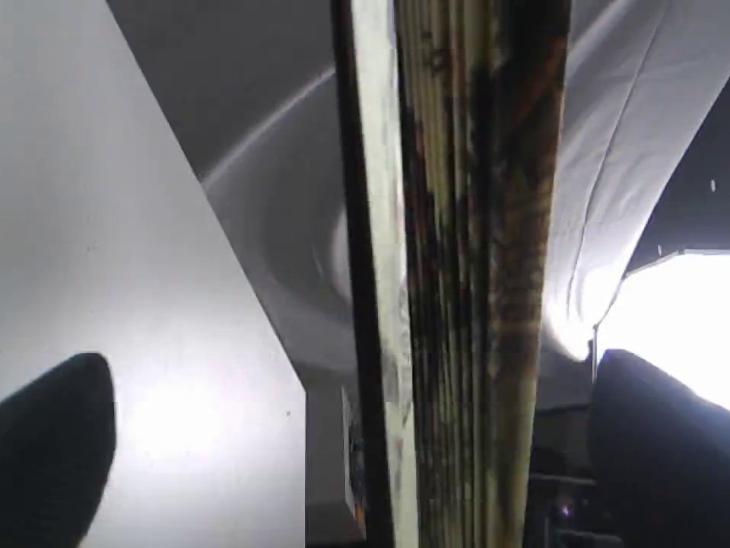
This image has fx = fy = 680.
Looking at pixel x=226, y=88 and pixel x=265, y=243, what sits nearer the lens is pixel x=226, y=88.
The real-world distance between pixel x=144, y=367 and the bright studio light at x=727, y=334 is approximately 286 cm.
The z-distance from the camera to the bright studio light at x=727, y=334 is 278 cm.
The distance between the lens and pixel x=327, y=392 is 250 cm.
